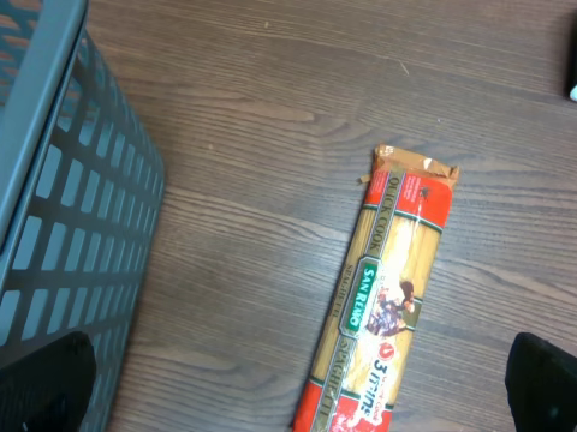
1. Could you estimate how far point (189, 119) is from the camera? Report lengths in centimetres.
44.8 cm
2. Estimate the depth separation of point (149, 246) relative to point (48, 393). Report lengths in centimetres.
31.9 cm
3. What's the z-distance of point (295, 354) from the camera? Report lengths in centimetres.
40.1 cm
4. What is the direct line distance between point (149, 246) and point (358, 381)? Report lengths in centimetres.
24.1 cm
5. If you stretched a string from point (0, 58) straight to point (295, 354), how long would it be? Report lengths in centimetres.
37.3 cm
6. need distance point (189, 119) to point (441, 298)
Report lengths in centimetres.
34.1 cm
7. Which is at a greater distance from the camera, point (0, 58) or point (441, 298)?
point (441, 298)
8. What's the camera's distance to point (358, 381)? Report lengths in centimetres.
36.4 cm
